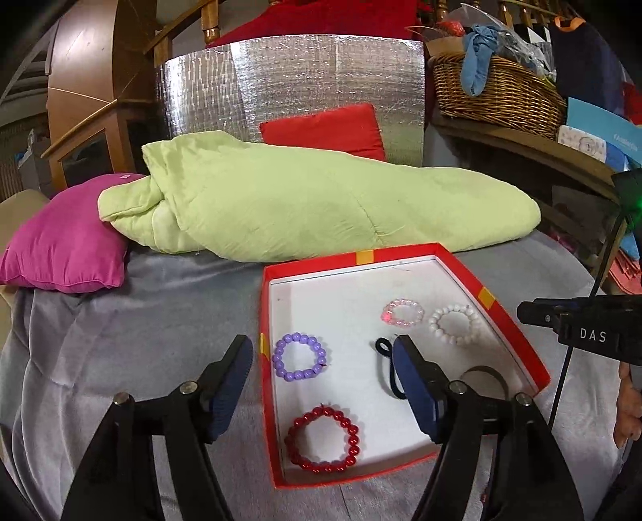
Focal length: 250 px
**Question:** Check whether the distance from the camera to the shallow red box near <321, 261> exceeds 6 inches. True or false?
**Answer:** true

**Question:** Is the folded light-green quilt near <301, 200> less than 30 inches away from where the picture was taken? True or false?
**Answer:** true

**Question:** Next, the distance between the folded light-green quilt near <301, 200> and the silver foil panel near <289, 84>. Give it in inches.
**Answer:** 26.4 inches

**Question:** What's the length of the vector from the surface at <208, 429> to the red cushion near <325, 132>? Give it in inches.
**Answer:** 33.7 inches

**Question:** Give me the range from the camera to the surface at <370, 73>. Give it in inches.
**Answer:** 26.0 inches

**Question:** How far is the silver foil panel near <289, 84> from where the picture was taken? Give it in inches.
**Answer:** 26.3 inches

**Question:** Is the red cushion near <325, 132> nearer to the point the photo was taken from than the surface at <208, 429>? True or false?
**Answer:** false

